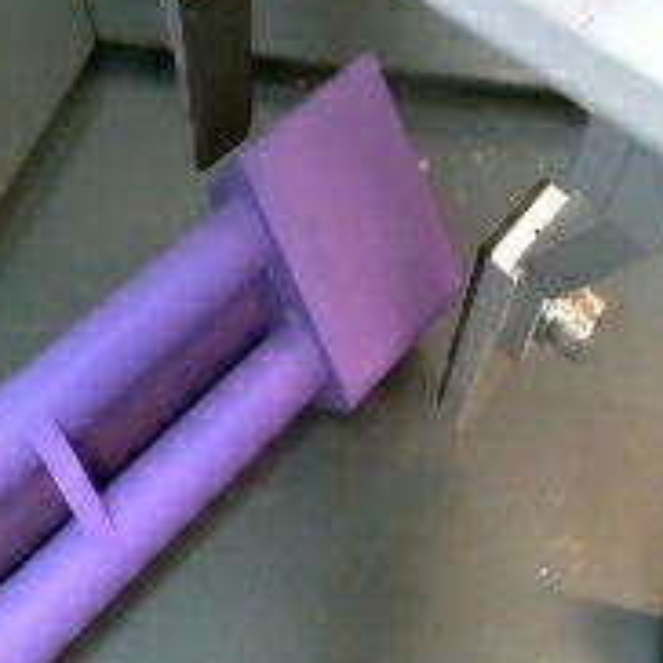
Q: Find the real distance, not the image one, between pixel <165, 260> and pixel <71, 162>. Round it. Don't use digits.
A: eleven centimetres
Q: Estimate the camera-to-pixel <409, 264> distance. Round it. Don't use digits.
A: fourteen centimetres
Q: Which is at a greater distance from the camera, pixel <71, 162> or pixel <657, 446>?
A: pixel <71, 162>
